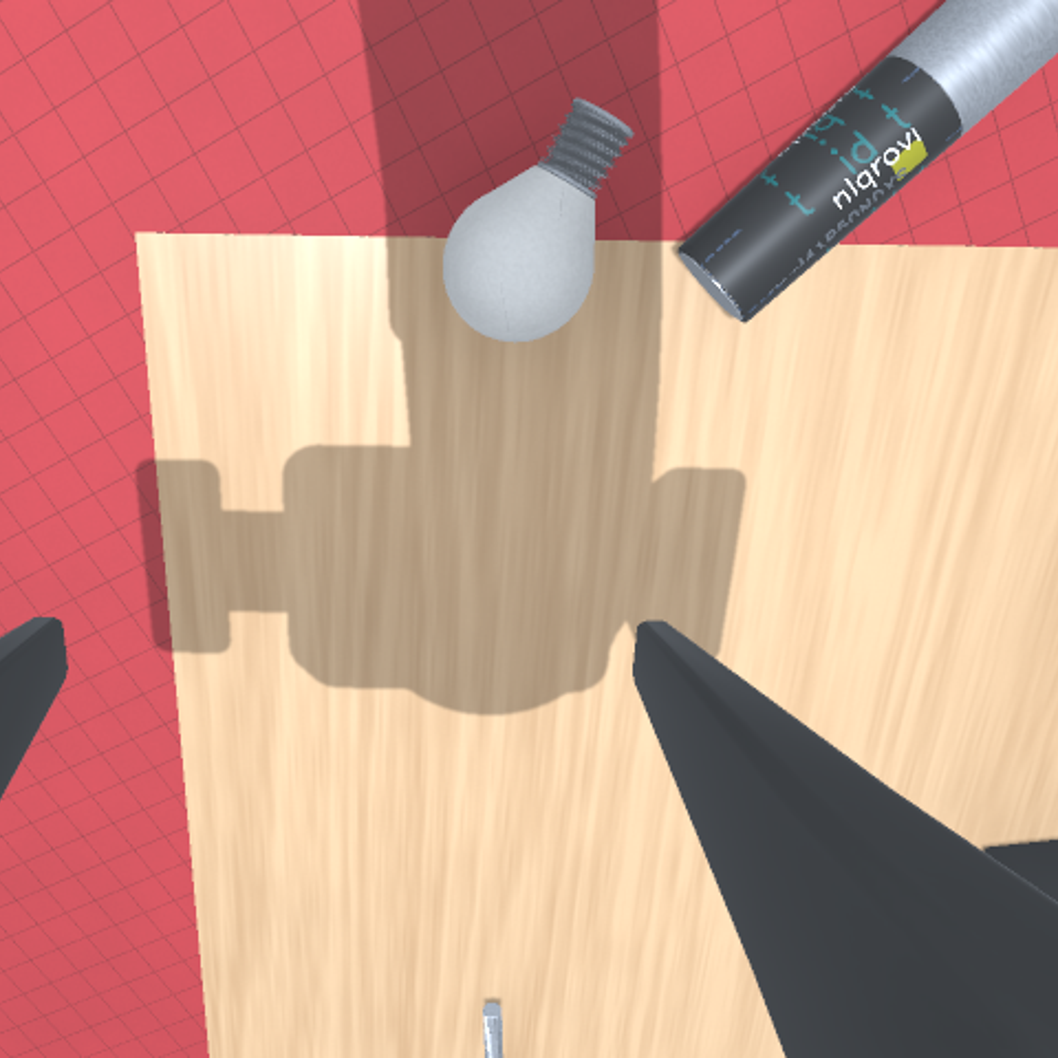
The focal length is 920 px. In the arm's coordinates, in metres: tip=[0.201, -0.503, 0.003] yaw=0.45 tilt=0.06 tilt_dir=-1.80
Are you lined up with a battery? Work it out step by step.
Battery: at (873, 144)
Spot straight below the gripper: (373, 501)
Offset right in the image ≈ 0.081 m
Offset up in the image ≈ 0.070 m
Image right, in the arm's axes = (cos(yaw), sin(yaw)) = (cos(0.45), sin(0.45)) = (0.900, 0.435)
Image up, in the arm's axes = (-sin(yaw), cos(yaw)) = (-0.435, 0.900)
Move = offset right × image right + offset up × image up = 0.081 × (0.900, 0.435) + 0.070 × (-0.435, 0.900) = (0.042, 0.098) m
New position = tip + move = (0.201, -0.503) + (0.042, 0.098) = (0.243, -0.405) m
Length of the move = √(0.042² + 0.098²) = 0.107 m
Lined up (within 0.02 m)? 0.107 ≥ 0.02, so no
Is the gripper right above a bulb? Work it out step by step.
Bulb: at (534, 234)
Spot straight below the gripper: (373, 501)
Offset right in the image ≈ 0.027 m
Offset up in the image ≈ 0.056 m
Image right, in the arm's axes = (cos(yaw), sin(yaw)) = (cos(0.45), sin(0.45)) = (0.900, 0.435)
Image up, in the arm's axes = (-sin(yaw), cos(yaw)) = (-0.435, 0.900)
Move = offset right × image right + offset up × image up = 0.027 × (0.900, 0.435) + 0.056 × (-0.435, 0.900) = (0.000, 0.062) m
New position = tip + move = (0.201, -0.503) + (0.000, 0.062) = (0.201, -0.441) m
Length of the move = √(0.000² + 0.062²) = 0.062 m
Lined up (within 0.02 m)? 0.062 ≥ 0.02, so no
